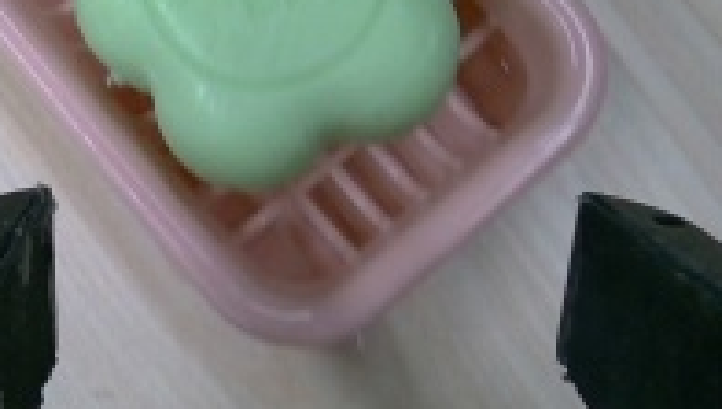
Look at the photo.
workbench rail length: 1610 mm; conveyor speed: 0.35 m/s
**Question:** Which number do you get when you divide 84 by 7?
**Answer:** 12

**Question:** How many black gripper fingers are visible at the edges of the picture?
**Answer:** Two fingers

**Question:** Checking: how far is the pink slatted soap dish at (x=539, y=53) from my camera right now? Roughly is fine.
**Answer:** around 15 centimeters

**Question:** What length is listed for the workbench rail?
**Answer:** 1610 mm

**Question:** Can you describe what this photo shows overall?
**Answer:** A rounded, lobed green bar that looks like soap rests in a pink slatted dish with a raised rim. The dish sits on a pale, wood-grained surface, and two dark gripper fingers show at the left and right edges.

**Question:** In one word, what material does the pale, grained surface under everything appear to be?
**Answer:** Wood

